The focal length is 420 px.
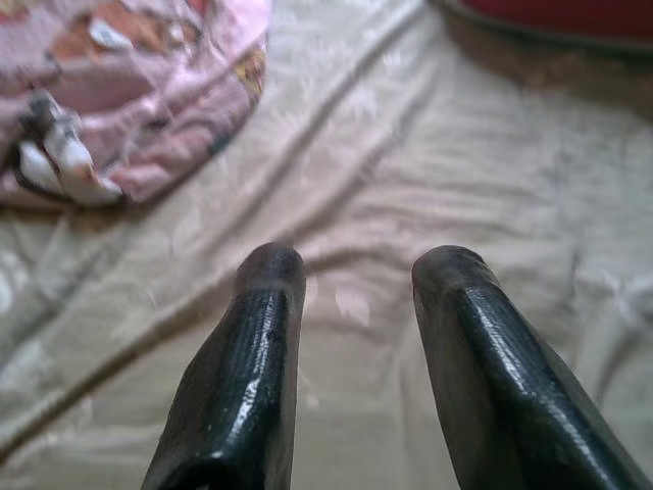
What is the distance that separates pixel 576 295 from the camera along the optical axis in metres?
0.367

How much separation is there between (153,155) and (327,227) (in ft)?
0.636

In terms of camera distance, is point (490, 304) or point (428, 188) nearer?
point (490, 304)

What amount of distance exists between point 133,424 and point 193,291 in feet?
0.366

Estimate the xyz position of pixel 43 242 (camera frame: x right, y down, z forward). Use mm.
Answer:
(-265, 1, 388)

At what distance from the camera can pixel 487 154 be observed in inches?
18.80

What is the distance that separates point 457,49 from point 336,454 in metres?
0.569

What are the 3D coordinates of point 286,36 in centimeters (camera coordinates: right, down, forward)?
(-5.7, -30.6, 61.1)

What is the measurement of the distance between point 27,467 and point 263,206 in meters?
0.277

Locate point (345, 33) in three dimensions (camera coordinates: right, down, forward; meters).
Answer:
(0.031, -0.316, 0.620)

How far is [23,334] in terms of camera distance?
0.339 metres

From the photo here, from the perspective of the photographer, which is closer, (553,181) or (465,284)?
(465,284)

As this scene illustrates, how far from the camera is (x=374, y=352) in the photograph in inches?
13.31

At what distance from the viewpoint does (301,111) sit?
51.1 centimetres

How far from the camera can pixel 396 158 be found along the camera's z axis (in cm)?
47.0

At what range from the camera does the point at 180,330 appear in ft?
1.131

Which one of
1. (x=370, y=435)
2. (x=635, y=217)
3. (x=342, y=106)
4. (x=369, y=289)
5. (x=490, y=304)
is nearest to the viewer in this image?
(x=490, y=304)

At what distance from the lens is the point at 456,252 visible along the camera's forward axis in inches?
3.65

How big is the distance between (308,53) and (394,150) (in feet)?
0.730

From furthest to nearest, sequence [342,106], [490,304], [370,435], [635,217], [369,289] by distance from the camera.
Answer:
1. [342,106]
2. [635,217]
3. [369,289]
4. [370,435]
5. [490,304]

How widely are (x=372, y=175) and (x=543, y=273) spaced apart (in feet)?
0.645

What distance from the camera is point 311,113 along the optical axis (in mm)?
508

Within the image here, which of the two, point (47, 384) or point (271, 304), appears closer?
point (271, 304)
